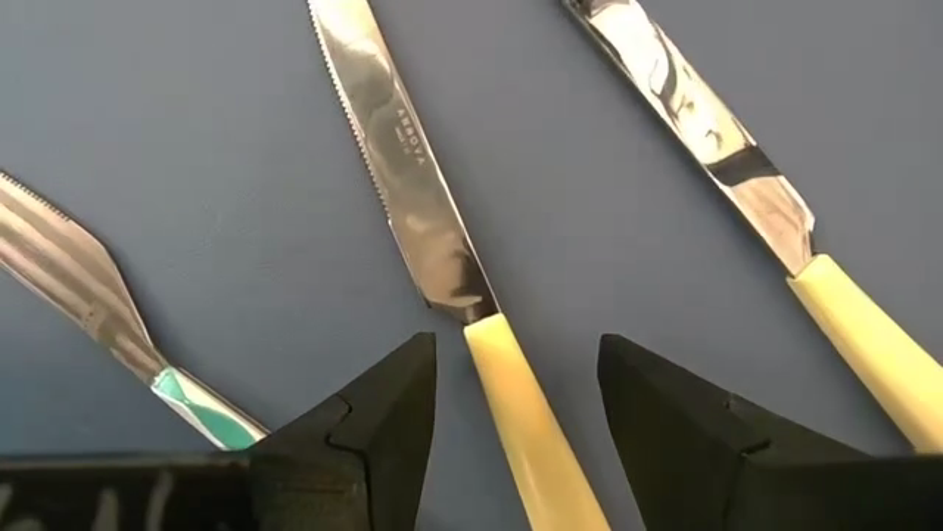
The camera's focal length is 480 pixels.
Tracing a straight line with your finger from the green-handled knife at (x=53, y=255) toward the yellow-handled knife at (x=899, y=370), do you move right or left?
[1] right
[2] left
[1]
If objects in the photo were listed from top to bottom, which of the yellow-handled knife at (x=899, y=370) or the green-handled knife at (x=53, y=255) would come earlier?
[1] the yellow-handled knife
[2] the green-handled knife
[2]
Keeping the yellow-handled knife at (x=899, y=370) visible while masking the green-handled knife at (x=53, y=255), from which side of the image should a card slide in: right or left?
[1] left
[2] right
[1]
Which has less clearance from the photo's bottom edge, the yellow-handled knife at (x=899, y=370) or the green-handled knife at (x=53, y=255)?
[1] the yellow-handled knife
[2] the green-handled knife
[1]
